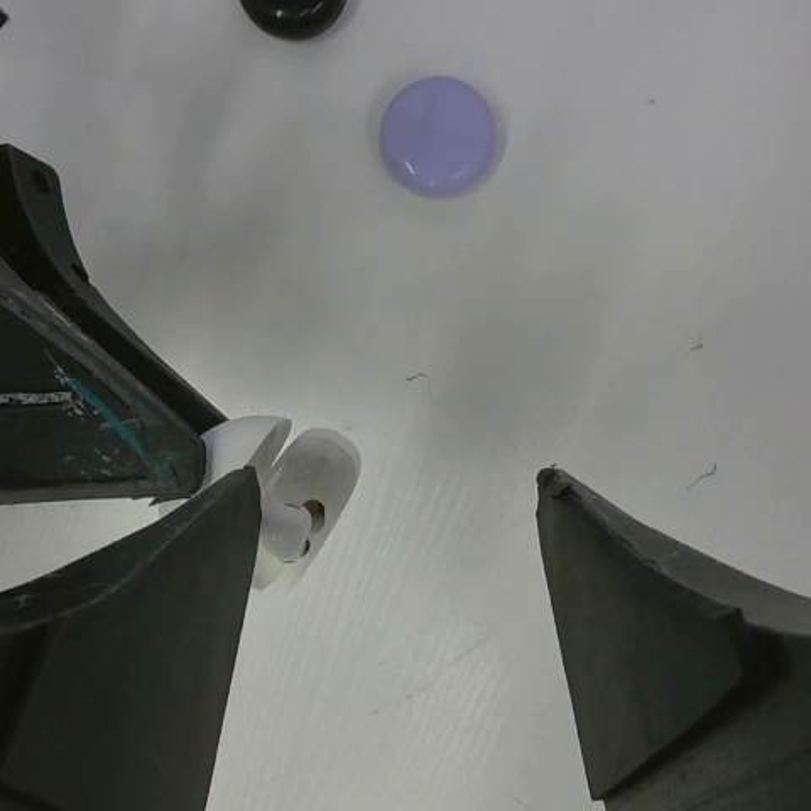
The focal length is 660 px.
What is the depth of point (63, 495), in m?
0.148
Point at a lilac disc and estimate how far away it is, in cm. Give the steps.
Location: (436, 139)
Edges: (438, 78), (438, 196)
Apparent size = 196 − 78 = 118 px
Actual size ≈ 4.7 cm
Distance from the camera = focal length × actual size ÷ apparent size = 660 × 4.7 ÷ 118 = 26.3 cm
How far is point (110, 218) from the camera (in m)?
0.303
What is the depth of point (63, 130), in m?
0.301
